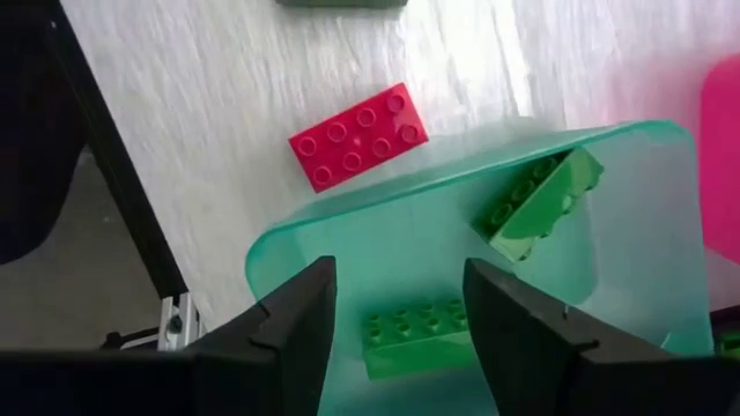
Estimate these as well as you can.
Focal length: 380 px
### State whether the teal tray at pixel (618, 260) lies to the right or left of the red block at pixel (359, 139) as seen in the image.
Right

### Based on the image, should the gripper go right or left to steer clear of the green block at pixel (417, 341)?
Left

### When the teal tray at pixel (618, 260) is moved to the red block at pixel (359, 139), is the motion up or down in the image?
Up

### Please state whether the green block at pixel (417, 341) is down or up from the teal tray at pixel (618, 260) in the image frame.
Down

